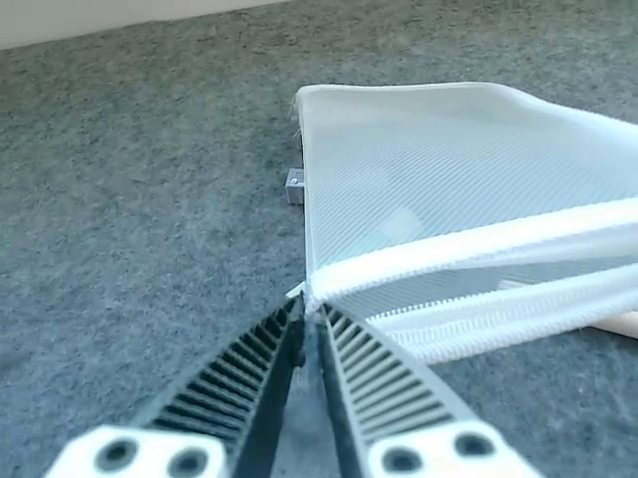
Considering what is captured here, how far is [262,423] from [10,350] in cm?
20.4

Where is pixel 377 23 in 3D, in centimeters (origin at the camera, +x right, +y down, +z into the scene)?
(5.0, -18.5, 39.1)

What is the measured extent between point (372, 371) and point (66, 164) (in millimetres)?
298

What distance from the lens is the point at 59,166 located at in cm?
31.4

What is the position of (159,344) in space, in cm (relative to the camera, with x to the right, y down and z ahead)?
(-8.0, 5.4, 22.8)

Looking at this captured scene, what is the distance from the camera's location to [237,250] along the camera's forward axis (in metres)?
0.259

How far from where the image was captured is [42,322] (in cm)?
24.1

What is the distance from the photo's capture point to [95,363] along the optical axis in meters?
0.224

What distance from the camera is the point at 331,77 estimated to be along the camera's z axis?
35.1 centimetres

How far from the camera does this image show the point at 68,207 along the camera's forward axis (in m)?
0.290

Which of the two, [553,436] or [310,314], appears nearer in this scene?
[310,314]

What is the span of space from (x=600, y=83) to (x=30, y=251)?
0.393 m

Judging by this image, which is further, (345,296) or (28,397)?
(28,397)

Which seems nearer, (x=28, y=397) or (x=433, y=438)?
(x=433, y=438)

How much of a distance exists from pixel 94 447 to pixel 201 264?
7.28 inches

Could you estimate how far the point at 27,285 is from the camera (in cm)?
25.6

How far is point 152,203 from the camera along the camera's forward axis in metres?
0.286
